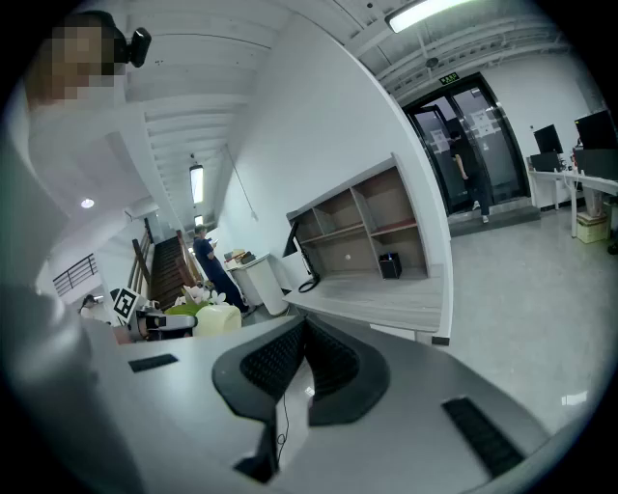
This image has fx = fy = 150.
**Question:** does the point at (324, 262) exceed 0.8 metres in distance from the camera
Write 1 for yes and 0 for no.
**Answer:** 1

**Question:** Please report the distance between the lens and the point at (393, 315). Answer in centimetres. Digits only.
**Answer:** 50.2

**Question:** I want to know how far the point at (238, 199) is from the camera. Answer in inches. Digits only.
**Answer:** 90.9

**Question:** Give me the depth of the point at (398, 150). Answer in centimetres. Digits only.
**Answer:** 59.0

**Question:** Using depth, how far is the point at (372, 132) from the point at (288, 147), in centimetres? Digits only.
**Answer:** 72.5

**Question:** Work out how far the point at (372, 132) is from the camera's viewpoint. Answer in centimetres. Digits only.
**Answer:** 63.2

